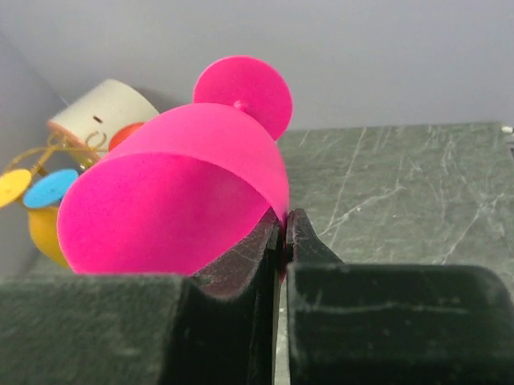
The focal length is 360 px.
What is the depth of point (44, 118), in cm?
94.0
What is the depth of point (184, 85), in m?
0.90
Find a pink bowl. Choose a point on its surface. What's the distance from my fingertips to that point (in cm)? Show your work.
Where the fingertips would meet: pixel (294, 211), depth: about 14.9 cm
Pink bowl: pixel (187, 186), depth: about 18.4 cm
Forward = object depth - fingertip depth = 18.4 - 14.9 = 3.5 cm
Right of the fingertips: about -5.5 cm
Down from the fingertips: about -0.9 cm
Total distance = sqrt(forward^2 + right^2 + down^2) = sqrt(3.5^2 + (-5.5)^2 + (-0.9)^2) = 6.6 cm
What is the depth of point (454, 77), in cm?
80.2
